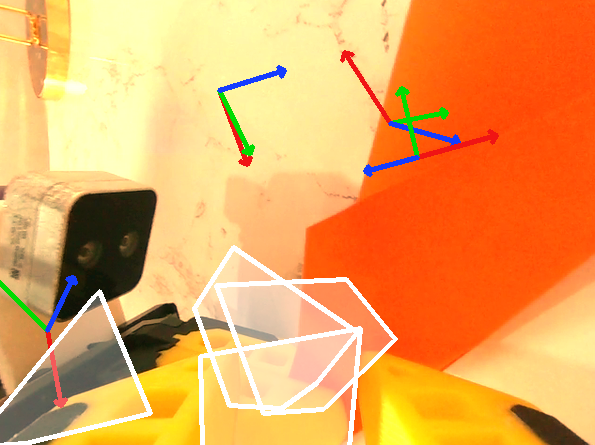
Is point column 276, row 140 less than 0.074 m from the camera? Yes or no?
No.

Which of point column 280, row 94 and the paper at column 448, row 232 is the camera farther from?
Point column 280, row 94.

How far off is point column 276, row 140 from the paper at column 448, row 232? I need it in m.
About 0.084 m.

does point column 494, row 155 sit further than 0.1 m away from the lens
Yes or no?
No.

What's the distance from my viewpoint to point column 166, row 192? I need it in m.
About 0.234 m.

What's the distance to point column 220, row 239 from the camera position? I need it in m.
About 0.190 m.

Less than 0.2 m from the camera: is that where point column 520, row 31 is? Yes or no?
Yes.

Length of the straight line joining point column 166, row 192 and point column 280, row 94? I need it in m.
About 0.120 m.

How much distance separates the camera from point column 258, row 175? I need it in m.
About 0.162 m.

